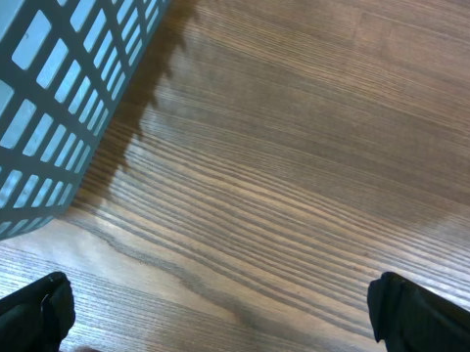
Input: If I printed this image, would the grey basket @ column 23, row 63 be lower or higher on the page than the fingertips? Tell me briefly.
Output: In the image, the grey basket @ column 23, row 63 appears higher than the fingertips.
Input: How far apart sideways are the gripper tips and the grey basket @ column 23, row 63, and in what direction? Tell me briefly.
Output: 0.095 metres to the left.
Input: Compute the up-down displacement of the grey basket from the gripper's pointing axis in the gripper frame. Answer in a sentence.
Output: Go 0.055 metres up.
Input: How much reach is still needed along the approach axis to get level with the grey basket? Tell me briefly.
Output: 0.086 metres ahead.
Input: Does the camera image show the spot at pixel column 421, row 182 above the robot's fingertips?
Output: Yes.
